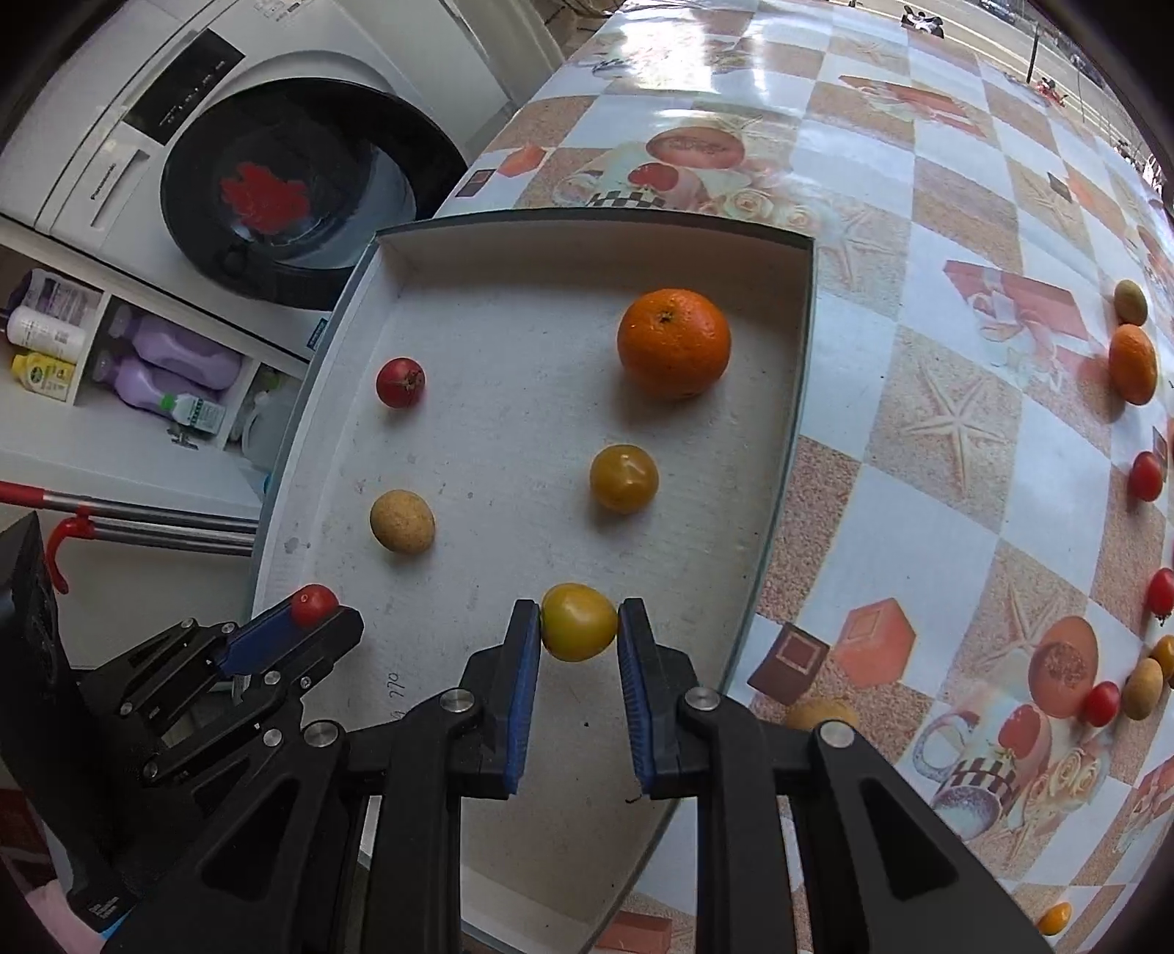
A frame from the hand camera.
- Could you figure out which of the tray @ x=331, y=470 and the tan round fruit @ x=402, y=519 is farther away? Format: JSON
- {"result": "tray"}
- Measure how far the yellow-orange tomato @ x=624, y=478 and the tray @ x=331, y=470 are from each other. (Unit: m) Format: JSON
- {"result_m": 0.162}
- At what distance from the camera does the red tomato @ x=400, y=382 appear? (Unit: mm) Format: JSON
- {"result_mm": 179}
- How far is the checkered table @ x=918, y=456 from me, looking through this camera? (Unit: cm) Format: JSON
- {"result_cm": 12.7}
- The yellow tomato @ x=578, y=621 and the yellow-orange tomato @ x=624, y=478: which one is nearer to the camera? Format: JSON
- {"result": "yellow tomato"}
